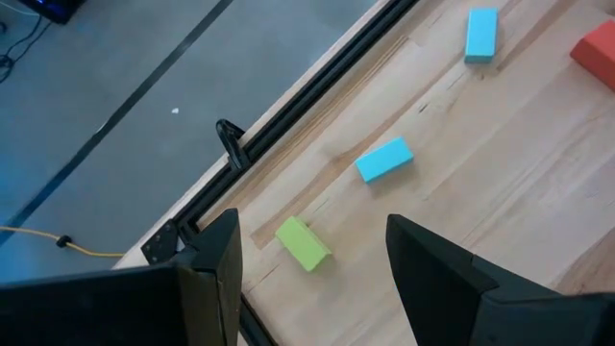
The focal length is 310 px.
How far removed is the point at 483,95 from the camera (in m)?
0.350

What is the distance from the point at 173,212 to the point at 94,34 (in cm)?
221.0

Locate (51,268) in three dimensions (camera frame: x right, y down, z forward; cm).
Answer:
(-142.2, 51.1, 169.6)

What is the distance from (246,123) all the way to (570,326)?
152.4 cm

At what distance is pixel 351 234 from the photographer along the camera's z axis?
1.183ft

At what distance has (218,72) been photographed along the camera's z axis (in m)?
1.624

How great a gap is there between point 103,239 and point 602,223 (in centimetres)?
193.7

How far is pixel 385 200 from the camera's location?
35.8cm

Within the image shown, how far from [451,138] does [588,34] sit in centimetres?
15.9

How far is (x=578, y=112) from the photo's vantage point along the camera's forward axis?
0.317m

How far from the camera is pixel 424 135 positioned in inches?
14.20

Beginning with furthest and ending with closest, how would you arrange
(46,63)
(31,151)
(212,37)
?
(46,63) → (31,151) → (212,37)

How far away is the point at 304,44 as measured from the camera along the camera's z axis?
149.7 cm

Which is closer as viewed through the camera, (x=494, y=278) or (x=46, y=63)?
(x=494, y=278)

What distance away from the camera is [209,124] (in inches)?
61.88

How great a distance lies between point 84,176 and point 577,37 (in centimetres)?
214.0

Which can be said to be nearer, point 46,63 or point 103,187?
point 103,187

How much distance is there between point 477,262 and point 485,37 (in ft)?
1.202

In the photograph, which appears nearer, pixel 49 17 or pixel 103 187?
pixel 103 187

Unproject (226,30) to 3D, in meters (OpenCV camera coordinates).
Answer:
(-0.450, -0.787, 1.673)

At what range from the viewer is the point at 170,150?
161.3 centimetres

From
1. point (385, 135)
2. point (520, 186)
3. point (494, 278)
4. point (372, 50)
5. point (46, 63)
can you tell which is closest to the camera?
point (494, 278)

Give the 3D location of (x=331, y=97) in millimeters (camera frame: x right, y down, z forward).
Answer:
(28, -103, 408)
